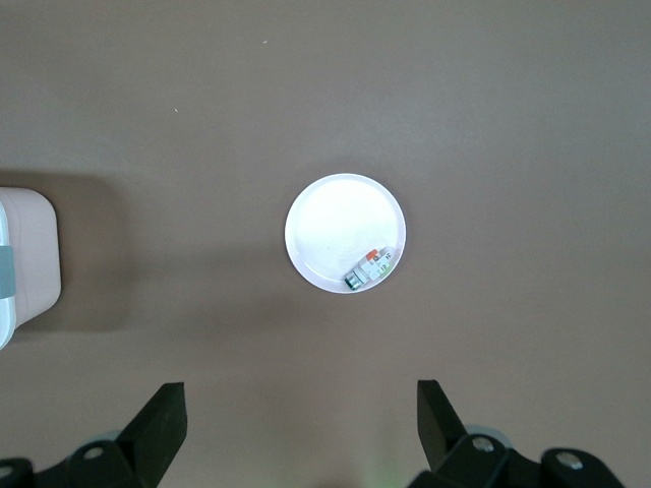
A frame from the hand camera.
(1) How far is the spot at column 217, row 382 from the spot at column 294, row 334?
A) 2.8 centimetres
B) 8.8 centimetres
C) 5.0 centimetres
D) 15.5 centimetres
Solution: D)
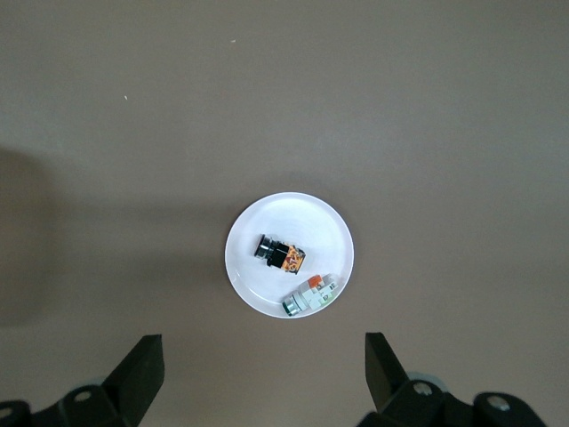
(2) How far is the spot at column 213, row 117 from the spot at column 82, row 103?
A) 11.9 centimetres
B) 18.0 centimetres
Solution: B)
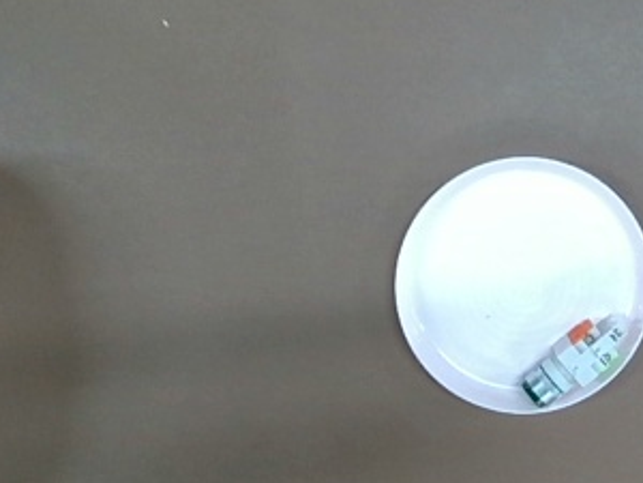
(3) How far is the spot at column 391, row 372 from the spot at column 204, row 318?
A) 58.1 centimetres
B) 14.5 centimetres
C) 29.0 centimetres
D) 7.2 centimetres
Solution: B)
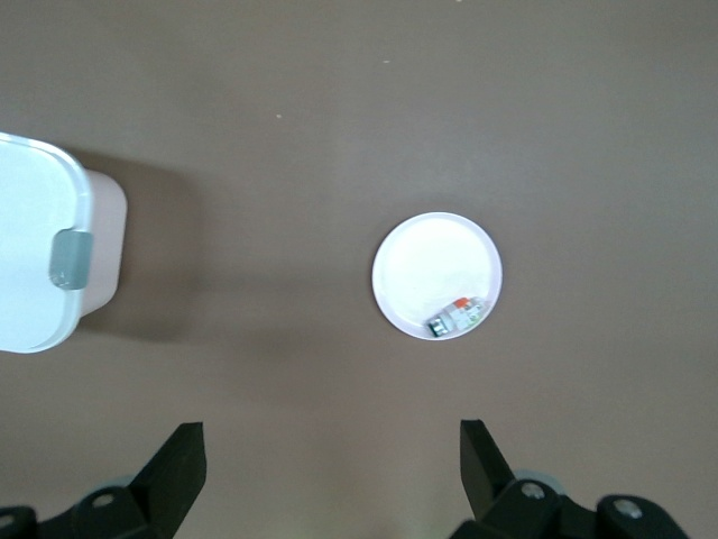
(4) How far is the spot at column 351, row 464 from the spot at column 388, row 72?
A) 58.1 centimetres
B) 27.9 centimetres
Solution: A)
